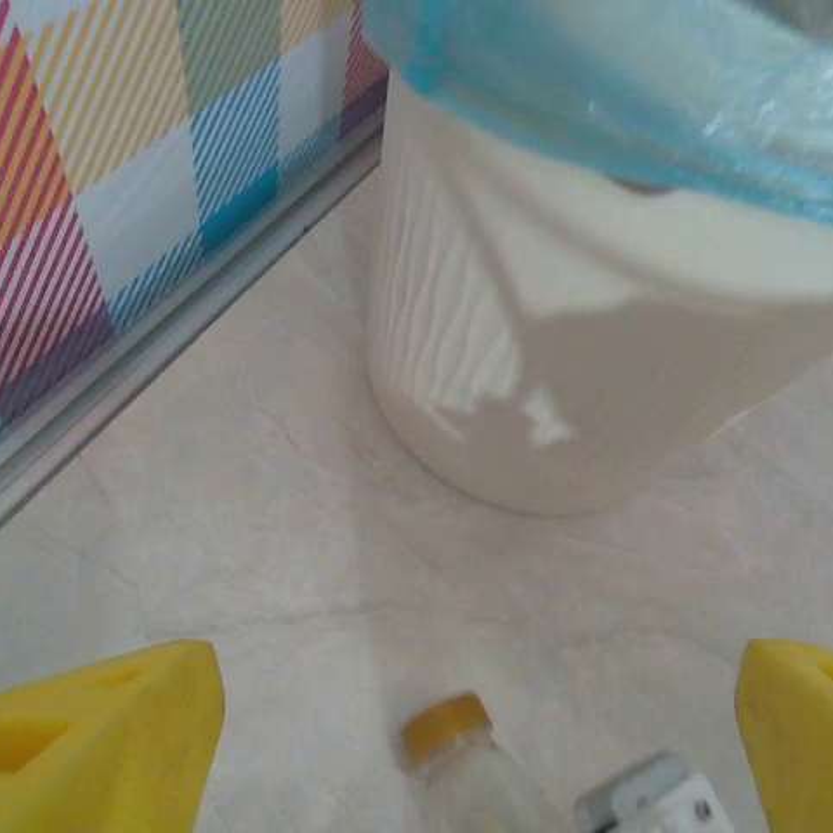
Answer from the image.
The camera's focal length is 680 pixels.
To put the brown cap @ (459, 715) at the white bin @ (571, 325), which way in the frame must it move? Select up or down.
[A] up
[B] down
Answer:
[A]
What's the horizontal direction, as seen in this image, that the white bin @ (571, 325) should be moved to line up with the gripper?
[A] right
[B] left
Answer:
[B]
